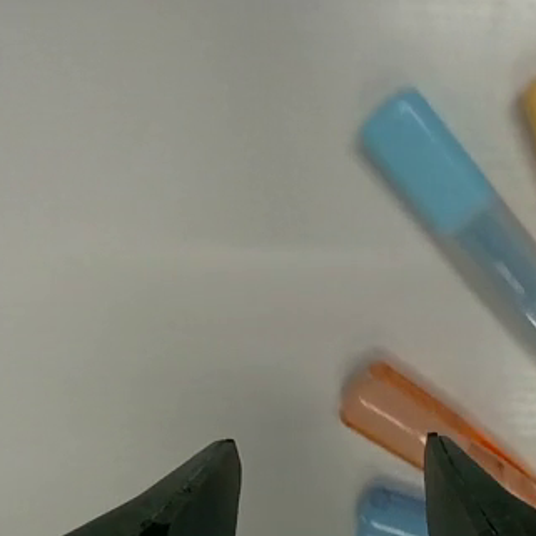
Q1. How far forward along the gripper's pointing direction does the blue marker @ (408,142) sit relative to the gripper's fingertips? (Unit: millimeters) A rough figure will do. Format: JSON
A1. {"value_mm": 109}

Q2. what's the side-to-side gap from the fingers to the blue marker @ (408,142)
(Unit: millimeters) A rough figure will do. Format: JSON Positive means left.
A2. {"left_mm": -23}

